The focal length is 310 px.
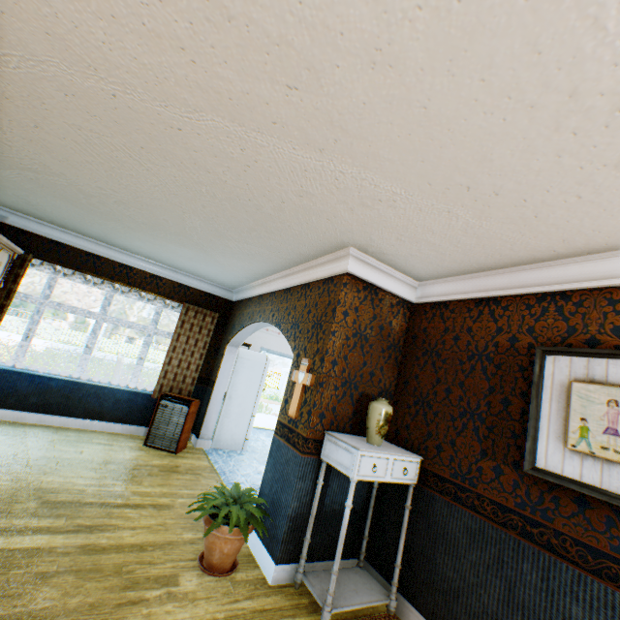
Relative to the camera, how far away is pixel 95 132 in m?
2.35

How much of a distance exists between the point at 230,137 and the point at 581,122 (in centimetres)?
187

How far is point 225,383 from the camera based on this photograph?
20.6 ft

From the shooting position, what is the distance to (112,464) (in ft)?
14.2

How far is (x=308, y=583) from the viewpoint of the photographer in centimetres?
269

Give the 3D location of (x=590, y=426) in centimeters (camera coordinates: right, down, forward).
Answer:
(182, 76, 201)

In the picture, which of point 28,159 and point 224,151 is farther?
point 28,159

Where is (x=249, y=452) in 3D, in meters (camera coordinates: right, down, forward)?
(-1.26, 2.98, 6.47)

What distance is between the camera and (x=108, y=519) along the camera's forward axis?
308cm

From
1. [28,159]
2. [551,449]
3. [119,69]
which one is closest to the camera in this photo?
[119,69]

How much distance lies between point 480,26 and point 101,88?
2.07 m

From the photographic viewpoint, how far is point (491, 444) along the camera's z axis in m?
2.57

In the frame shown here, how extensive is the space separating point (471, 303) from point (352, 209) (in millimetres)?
1617

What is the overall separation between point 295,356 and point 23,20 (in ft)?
10.5

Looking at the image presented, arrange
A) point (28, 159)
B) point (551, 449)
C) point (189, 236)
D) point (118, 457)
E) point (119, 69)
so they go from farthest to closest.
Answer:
point (118, 457)
point (189, 236)
point (28, 159)
point (551, 449)
point (119, 69)

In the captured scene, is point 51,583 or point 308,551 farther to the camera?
point 308,551

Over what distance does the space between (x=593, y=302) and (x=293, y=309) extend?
9.78 feet

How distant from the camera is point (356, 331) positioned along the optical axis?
11.1ft

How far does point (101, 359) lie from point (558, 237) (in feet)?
68.1

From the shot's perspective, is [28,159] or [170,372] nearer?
[28,159]

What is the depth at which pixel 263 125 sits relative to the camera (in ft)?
6.09

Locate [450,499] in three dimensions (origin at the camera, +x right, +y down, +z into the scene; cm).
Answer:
(123, 165, 271)

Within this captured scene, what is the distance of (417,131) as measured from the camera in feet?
5.34
